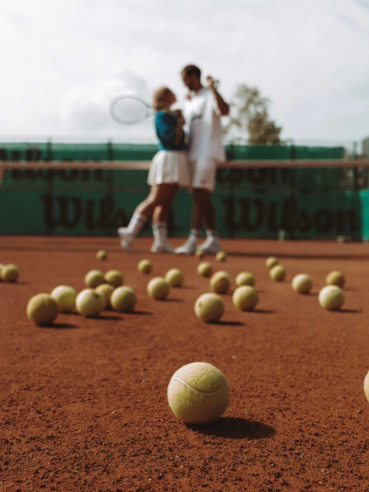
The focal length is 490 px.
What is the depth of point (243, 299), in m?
1.259
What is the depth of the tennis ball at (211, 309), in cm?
115.4
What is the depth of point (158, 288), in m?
1.474
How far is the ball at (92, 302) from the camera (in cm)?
114.6
